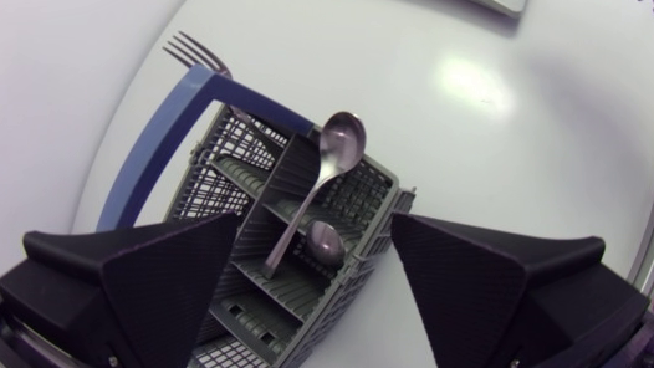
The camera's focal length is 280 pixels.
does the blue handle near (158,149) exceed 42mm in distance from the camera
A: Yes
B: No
A: Yes
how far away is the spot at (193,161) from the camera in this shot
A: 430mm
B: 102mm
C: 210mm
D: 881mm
C: 210mm
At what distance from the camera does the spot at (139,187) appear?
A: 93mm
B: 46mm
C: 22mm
A: 93mm
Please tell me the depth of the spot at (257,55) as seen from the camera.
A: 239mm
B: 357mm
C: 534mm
B: 357mm
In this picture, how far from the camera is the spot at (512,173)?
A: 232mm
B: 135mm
A: 232mm
